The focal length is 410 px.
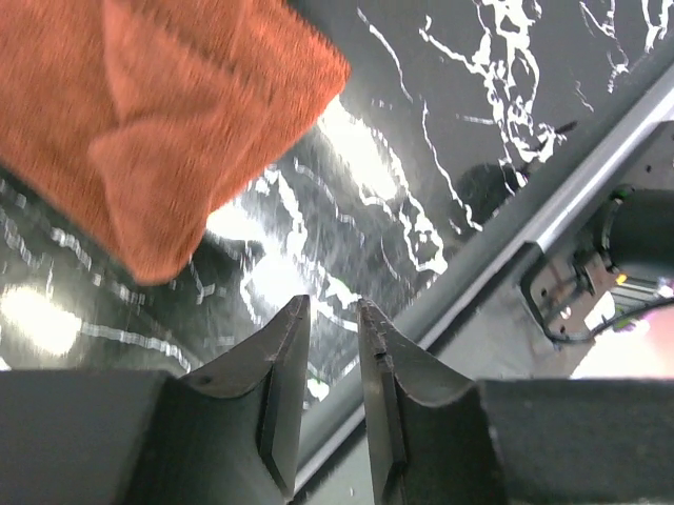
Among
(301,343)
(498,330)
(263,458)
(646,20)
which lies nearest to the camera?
(263,458)

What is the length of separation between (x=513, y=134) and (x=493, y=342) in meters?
0.141

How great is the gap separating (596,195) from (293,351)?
0.300m

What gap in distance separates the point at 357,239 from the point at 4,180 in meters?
0.158

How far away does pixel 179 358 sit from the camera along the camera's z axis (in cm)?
19.6

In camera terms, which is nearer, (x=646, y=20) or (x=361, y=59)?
(x=361, y=59)

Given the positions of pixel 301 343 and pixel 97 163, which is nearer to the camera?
pixel 301 343

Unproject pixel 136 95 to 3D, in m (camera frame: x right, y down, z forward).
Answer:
(-0.078, -0.062, 0.157)

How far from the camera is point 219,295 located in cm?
20.0

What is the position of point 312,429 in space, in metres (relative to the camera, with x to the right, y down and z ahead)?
(-0.015, 0.101, 0.237)

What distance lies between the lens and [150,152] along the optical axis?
162mm

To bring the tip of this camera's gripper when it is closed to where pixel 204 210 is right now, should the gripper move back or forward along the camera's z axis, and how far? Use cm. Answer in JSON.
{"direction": "forward", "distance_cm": 1.9}

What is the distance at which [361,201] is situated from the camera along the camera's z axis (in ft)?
0.740

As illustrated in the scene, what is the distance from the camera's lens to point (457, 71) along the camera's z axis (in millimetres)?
240

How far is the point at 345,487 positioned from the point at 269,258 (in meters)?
0.153

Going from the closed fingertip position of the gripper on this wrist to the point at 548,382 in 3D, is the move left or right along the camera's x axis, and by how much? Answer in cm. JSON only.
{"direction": "right", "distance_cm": 1.9}

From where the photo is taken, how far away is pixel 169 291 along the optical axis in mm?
189

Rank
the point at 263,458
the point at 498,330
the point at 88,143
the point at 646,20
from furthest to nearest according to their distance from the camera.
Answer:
the point at 646,20 → the point at 498,330 → the point at 88,143 → the point at 263,458

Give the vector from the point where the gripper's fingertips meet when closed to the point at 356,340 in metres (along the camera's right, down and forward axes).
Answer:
(0.012, 0.029, 0.089)

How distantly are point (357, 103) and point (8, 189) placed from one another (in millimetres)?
159

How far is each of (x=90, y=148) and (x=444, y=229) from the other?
191 millimetres

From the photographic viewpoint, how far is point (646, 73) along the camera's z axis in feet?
1.042

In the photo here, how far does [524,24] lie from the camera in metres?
0.256

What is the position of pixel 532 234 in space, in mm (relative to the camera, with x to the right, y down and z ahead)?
(142, -16, 298)

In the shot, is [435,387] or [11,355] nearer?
[435,387]

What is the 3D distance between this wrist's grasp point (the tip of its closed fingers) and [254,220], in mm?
75

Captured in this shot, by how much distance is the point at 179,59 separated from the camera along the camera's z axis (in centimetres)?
16.3
